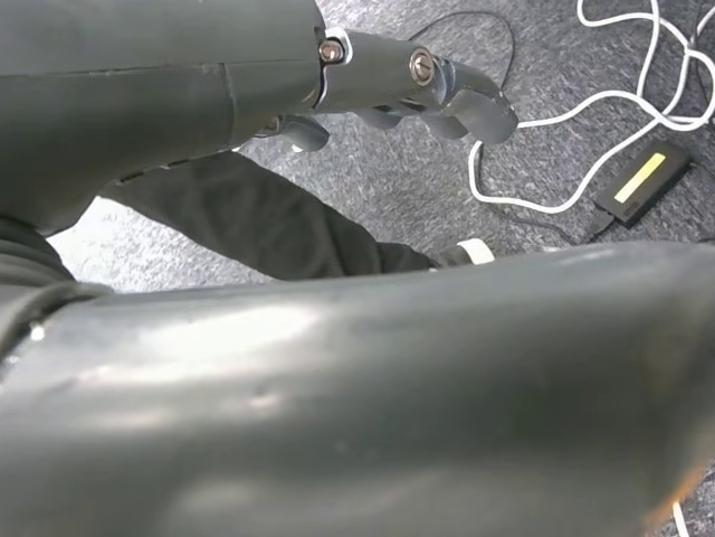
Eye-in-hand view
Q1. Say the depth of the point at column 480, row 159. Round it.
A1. 61 cm from the camera.

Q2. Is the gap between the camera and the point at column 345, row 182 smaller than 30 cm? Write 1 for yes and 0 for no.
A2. 0

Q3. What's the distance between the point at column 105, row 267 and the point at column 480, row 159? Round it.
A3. About 85 cm, straight-line.

